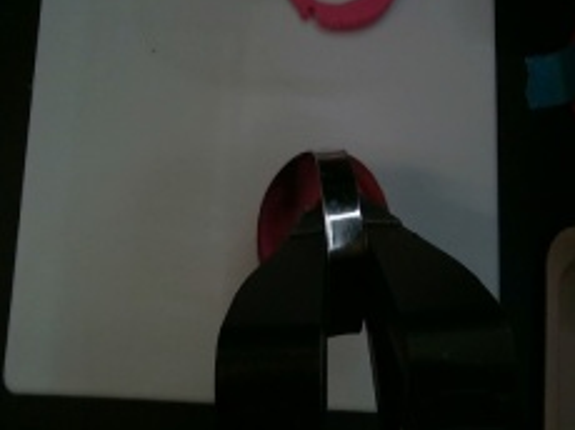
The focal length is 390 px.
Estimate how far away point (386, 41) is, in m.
0.214
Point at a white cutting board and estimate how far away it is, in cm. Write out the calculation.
Position in the image: (151, 131)
Edge pixels: (31, 127), (496, 127)
Span in pixels = 496 - 31 = 465 px
Real span ≈ 25.0 cm
Depth = focal length × real span / span in pixels = 390 × 25.0 / 465 = 21.0 cm
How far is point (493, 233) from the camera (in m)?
0.203
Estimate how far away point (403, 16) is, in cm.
21.5
